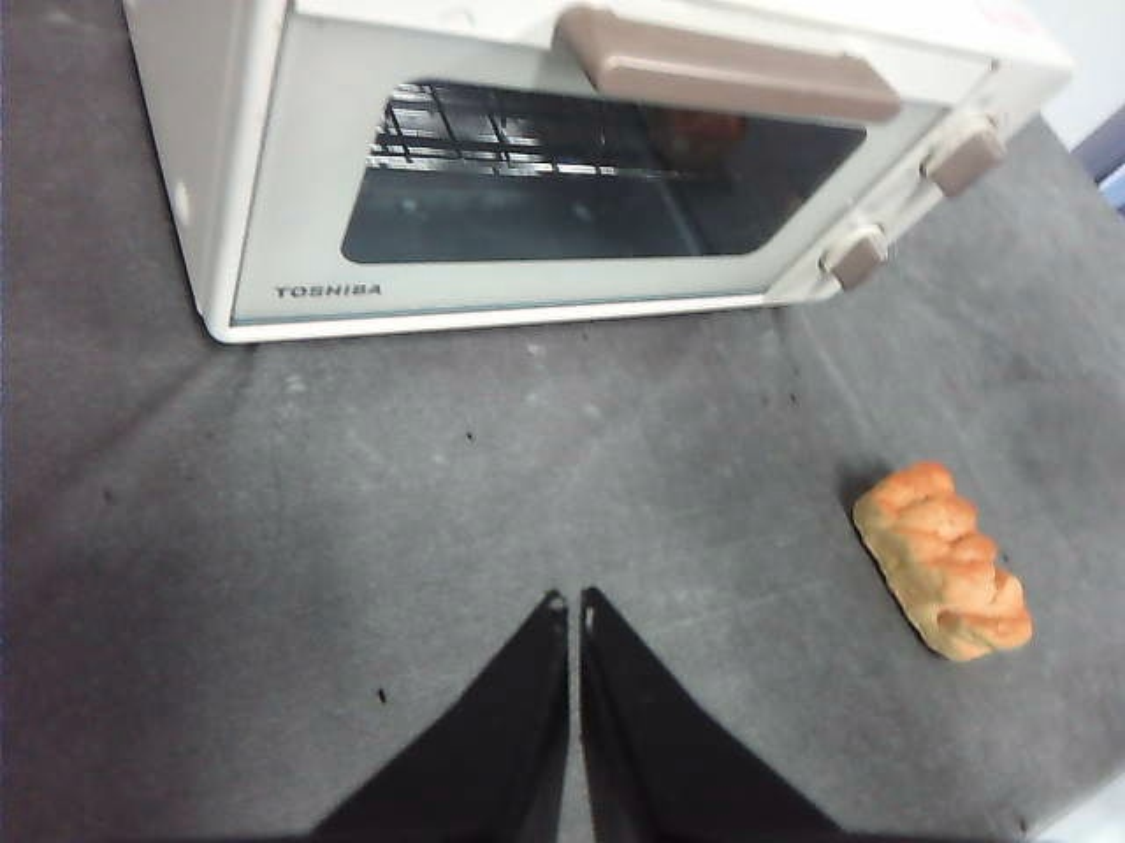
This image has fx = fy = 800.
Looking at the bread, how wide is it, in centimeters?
I'd say 6 centimeters.
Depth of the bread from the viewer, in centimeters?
The depth is 41 centimeters.
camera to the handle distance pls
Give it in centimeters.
Roughly 24 centimeters from the viewpoint.
